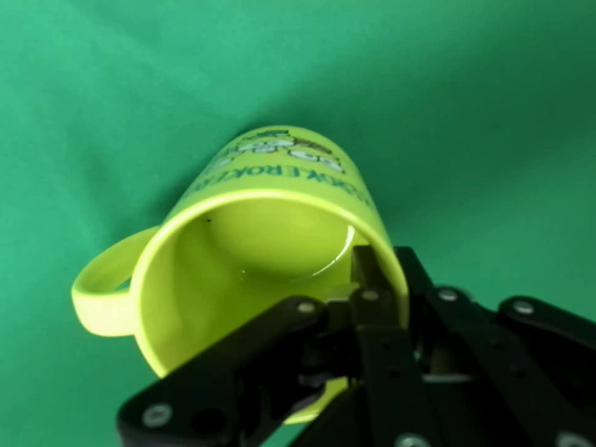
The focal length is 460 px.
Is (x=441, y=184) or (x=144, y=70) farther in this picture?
(x=441, y=184)

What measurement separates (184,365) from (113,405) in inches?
8.97

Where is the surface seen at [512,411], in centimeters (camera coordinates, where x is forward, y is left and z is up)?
(7.8, -3.7, -3.3)

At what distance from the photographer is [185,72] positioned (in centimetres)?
21.9

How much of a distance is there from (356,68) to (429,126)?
4.9 cm

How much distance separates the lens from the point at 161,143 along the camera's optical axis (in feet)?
0.755

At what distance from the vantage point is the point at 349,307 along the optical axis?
0.123 metres

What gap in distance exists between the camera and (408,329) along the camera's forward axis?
0.138m

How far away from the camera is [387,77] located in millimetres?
224

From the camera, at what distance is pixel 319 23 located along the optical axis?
0.702 ft

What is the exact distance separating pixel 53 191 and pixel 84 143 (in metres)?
0.031

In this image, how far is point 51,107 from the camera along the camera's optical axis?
221 mm

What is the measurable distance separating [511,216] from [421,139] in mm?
71

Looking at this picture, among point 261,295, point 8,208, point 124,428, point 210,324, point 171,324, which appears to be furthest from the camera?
point 8,208

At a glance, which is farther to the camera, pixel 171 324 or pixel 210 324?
pixel 210 324

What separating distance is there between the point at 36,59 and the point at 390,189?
0.602 feet

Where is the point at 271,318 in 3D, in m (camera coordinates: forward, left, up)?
(0.115, 0.007, -0.024)

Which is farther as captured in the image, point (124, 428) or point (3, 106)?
point (3, 106)

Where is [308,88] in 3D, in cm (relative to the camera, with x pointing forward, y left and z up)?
(22.4, -0.5, 6.6)

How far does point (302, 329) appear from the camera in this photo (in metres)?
0.111

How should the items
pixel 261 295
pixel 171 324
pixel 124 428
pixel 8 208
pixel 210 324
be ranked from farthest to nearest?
pixel 8 208, pixel 261 295, pixel 210 324, pixel 171 324, pixel 124 428

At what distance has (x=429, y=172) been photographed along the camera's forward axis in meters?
0.244

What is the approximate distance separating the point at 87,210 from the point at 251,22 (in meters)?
0.127
